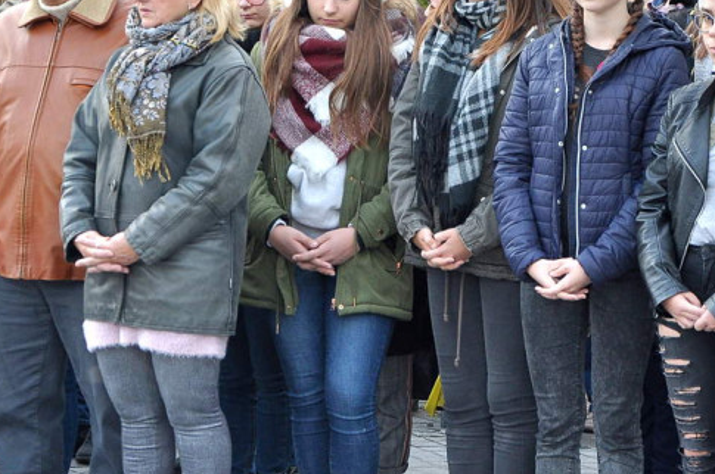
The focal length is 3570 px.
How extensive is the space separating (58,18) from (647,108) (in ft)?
7.18

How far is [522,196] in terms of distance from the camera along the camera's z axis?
441 inches

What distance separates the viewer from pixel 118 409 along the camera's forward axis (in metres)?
11.5

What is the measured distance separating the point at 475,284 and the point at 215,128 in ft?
3.51

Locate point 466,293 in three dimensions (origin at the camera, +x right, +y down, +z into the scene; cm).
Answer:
(36, 19, 1170)

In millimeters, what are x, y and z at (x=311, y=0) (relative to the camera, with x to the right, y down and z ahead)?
(-156, -809, 12197)

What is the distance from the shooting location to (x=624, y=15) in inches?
450

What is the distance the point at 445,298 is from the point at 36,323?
1446mm

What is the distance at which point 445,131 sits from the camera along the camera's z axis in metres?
11.7

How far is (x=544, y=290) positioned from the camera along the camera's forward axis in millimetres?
10961

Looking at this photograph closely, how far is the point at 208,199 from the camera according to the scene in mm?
11093

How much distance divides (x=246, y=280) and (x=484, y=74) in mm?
1216

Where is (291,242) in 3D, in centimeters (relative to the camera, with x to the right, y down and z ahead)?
(-22, 2, 1193)

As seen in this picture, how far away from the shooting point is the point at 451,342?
38.7 ft

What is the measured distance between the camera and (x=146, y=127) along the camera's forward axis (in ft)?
36.7

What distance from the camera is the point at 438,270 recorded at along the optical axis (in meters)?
11.7

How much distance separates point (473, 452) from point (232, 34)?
5.26ft

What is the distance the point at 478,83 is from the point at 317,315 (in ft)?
3.47
